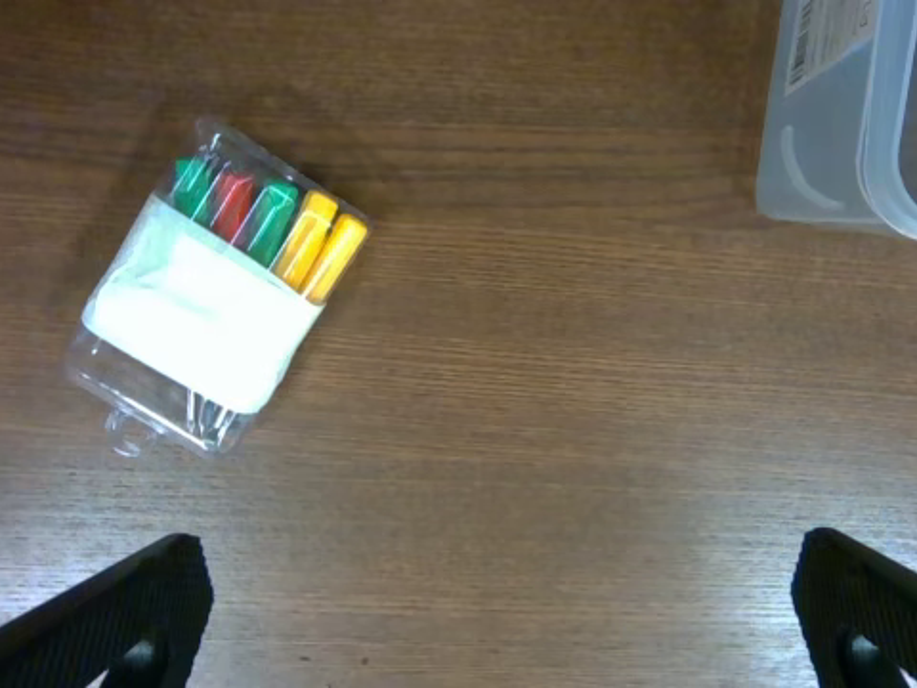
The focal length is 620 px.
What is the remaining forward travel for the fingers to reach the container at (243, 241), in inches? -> Approx. 5.6 in.
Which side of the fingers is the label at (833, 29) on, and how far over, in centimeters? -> 10.3 cm right, more or less.
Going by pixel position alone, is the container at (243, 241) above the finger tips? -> Yes.
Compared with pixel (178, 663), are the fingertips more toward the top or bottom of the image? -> The fingertips are nearer the top of the image than pixel (178, 663).
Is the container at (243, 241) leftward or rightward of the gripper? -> Left, as far as I can tell.
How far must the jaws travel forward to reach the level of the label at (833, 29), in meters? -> About 0.146 m along the axis.
